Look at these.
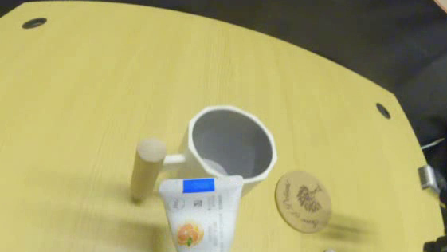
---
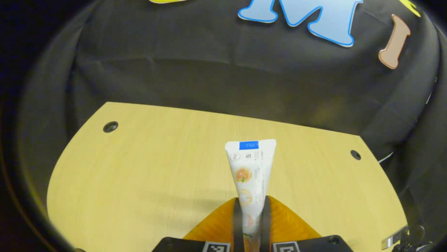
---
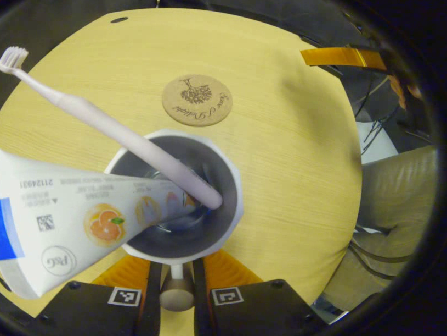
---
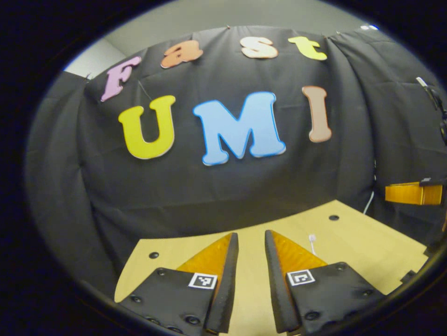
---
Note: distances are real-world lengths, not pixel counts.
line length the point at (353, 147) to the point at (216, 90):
0.82 m.
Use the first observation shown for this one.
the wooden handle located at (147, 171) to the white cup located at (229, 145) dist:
0.10 m.
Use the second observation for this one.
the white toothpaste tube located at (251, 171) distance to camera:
0.11 m.
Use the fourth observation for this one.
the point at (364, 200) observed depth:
0.65 m.
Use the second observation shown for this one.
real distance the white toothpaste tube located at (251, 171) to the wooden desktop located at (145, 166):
0.29 m.
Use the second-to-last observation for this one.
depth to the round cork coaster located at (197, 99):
0.21 m.
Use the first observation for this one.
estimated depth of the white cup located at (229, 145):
0.25 m.
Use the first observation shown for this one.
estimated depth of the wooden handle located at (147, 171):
0.18 m.
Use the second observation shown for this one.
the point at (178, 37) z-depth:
0.44 m.
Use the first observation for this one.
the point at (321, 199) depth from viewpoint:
0.31 m.
